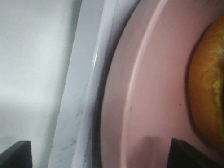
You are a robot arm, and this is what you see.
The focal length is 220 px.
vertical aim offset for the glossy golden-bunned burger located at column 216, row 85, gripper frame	up: 2.6 centimeters
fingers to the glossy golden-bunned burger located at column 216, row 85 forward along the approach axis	4.3 centimeters
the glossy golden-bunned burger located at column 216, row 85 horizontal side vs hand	right
